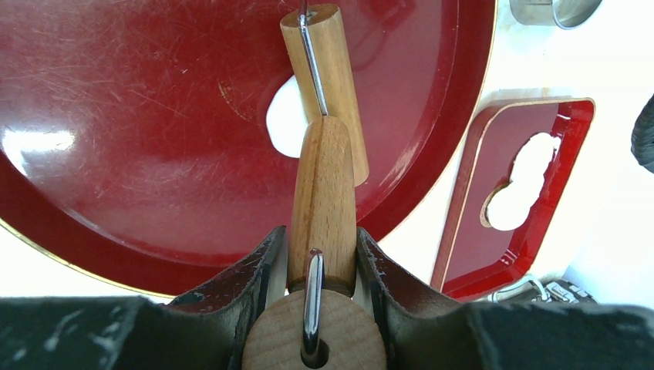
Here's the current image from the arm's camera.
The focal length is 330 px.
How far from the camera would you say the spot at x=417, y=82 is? 0.246m
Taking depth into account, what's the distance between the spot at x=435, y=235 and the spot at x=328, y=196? 0.242m
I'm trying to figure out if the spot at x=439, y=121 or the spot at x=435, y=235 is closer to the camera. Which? the spot at x=439, y=121
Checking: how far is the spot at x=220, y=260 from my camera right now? 0.237m
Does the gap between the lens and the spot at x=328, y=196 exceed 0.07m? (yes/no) yes
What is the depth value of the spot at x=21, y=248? 0.180m
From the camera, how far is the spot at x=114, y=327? 0.032m
